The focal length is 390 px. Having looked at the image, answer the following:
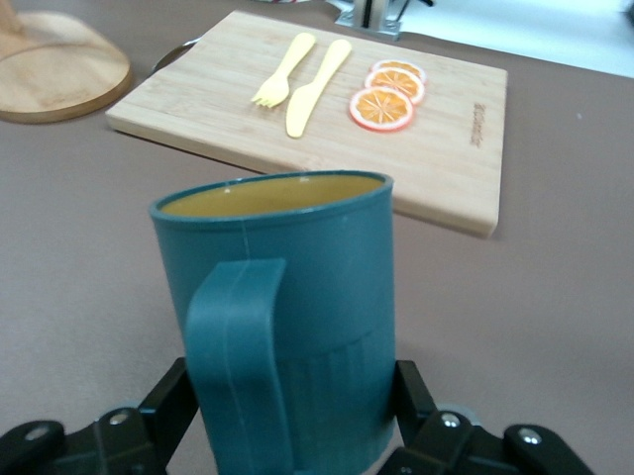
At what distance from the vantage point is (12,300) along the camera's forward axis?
22.8 centimetres

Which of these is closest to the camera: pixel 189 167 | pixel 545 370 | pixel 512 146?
pixel 545 370

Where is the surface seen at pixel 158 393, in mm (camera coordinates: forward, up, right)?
(125, -50, -53)

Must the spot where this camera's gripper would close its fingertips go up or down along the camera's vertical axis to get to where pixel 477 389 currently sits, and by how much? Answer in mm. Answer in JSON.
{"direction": "down", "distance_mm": 20}

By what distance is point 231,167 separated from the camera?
312 mm

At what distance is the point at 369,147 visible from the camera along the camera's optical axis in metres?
0.314

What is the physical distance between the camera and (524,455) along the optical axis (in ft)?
0.305

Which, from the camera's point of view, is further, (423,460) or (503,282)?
(503,282)

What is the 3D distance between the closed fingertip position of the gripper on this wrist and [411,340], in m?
0.090

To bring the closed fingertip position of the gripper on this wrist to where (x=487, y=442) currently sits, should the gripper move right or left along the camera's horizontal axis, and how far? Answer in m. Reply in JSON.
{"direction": "right", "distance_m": 0.057}

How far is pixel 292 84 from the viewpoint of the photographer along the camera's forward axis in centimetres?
36.4

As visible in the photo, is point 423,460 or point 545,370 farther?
point 545,370

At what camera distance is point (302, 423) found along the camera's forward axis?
0.121m

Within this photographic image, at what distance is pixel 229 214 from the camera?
0.161m

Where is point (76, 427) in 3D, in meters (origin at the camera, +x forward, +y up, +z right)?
(0.188, -0.092, -0.120)

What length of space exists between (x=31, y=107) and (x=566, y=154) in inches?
18.97

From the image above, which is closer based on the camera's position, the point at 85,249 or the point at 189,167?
the point at 85,249

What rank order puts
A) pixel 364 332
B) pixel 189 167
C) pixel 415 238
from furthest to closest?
pixel 189 167 → pixel 415 238 → pixel 364 332

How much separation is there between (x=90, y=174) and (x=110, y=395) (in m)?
0.180

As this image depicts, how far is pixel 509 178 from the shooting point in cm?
32.5

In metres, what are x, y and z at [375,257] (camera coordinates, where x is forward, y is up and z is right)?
(0.120, -0.005, 0.017)

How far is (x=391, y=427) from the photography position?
0.491 feet

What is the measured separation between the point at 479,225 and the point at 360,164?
3.94 inches

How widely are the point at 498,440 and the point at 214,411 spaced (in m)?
0.079

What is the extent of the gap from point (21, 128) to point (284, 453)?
0.368 metres

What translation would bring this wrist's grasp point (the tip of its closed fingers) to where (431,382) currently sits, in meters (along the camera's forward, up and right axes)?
(0.048, -0.016, 0.072)
